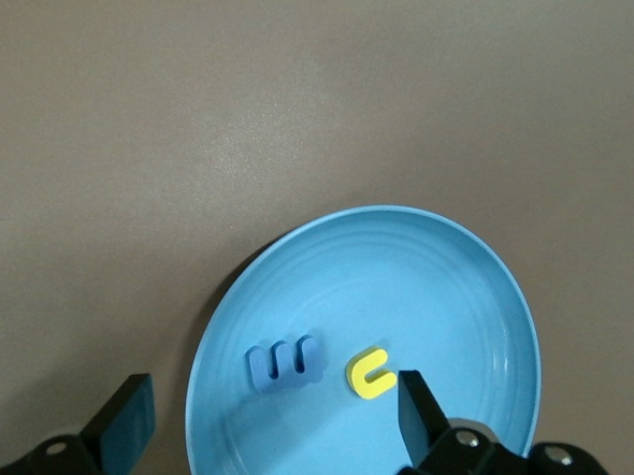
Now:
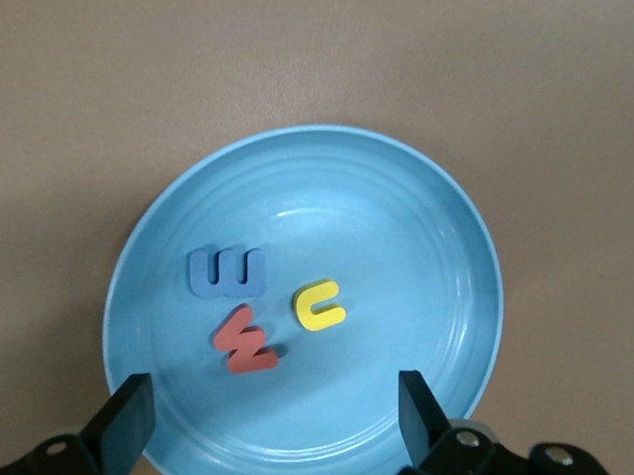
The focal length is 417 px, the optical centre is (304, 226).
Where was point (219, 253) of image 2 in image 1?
[274, 347]
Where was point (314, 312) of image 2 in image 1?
[368, 380]
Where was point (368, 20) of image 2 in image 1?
[353, 103]
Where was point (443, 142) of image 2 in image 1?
[442, 192]
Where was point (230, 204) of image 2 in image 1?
[272, 298]
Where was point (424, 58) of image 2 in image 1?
[409, 123]
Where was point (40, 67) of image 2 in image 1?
[71, 215]
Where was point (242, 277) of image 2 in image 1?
[298, 366]
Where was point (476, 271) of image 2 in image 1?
[502, 301]
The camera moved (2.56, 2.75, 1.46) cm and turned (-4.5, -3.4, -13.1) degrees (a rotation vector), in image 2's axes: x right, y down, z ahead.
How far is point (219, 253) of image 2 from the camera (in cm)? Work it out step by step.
Same point in image 1: (274, 347)
Lens distortion: small
With the camera's turn undone = (274, 347) rotated by (4.5, 3.4, 13.1) degrees = (277, 305)
Shift in x = 277 - 219 = 58 px
Pixels from centre = 277 - 304 = -27 px
Depth = (focal length × move right - pixels from centre × move ahead) / shift = (417 × 2.56 - (-27) × 1.46) / 58 = (1067.52 - (-39.42)) / 58 = 1106.94 / 58 = 19.1 cm
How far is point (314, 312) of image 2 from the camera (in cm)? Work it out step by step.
Same point in image 1: (368, 380)
Lens distortion: small
With the camera's turn undone = (368, 380) rotated by (4.5, 3.4, 13.1) degrees = (359, 358)
Shift in y = 358 - 312 = 46 px
Pixels from centre = 358 - 226 = 132 px
Depth = (focal length × move down - pixels from centre × move ahead) / shift = (417 × 2.75 - 132 × 1.46) / 46 = (1146.75 - 192.72) / 46 = 954.03 / 46 = 20.7 cm
